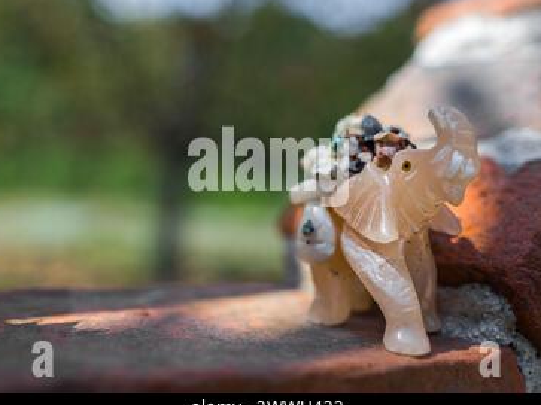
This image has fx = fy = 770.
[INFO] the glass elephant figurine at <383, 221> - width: 4 cm.
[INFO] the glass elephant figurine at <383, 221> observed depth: 19 cm.
